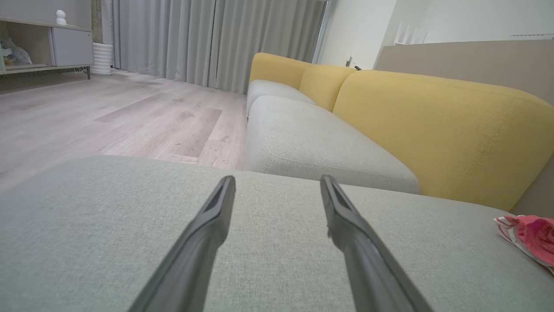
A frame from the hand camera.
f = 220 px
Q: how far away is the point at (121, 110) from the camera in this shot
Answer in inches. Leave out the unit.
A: 63.3
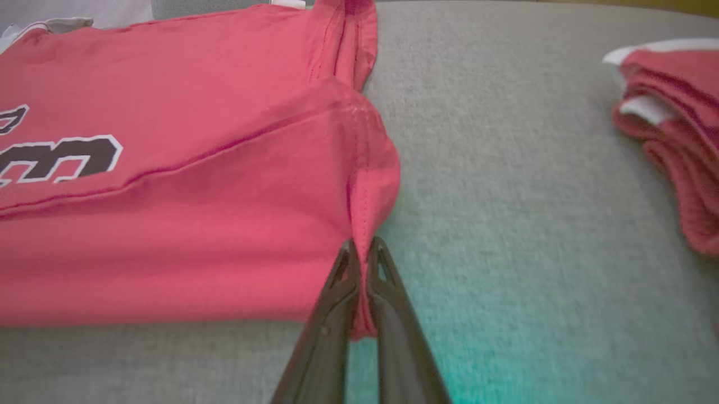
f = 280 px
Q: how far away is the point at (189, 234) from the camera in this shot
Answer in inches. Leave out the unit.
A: 4.3
